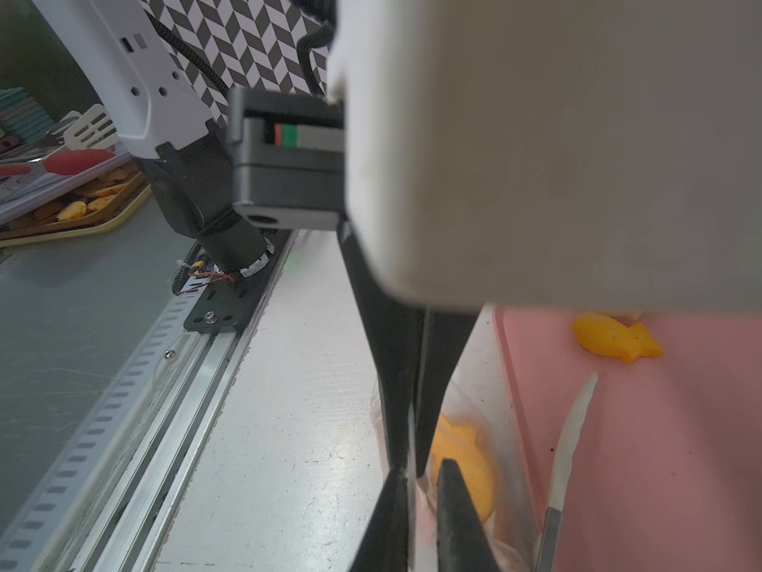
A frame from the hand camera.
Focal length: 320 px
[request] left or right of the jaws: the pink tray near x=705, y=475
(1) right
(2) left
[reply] 1
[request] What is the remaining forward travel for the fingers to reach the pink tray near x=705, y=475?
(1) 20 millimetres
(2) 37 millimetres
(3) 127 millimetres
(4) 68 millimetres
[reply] 4
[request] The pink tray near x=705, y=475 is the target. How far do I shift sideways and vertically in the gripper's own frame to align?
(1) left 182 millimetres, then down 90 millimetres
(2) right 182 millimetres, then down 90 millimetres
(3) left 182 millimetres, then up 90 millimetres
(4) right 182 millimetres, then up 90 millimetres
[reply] 2
